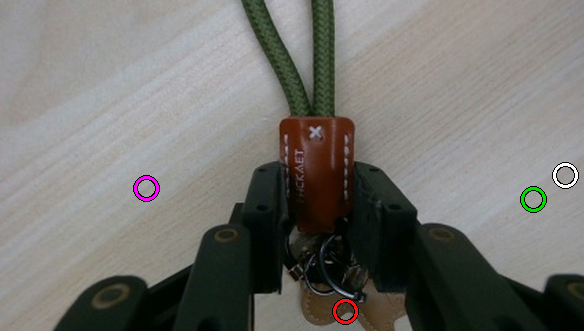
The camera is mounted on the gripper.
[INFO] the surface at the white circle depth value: 12.1 centimeters
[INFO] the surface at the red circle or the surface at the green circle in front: the surface at the red circle
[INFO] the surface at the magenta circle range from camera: 11.2 centimeters
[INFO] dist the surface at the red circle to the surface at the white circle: 10.6 centimeters
